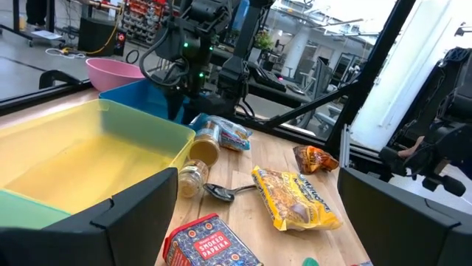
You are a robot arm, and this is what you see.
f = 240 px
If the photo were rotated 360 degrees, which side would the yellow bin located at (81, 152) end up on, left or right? left
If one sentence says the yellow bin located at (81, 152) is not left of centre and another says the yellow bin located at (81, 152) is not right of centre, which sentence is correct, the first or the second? the second
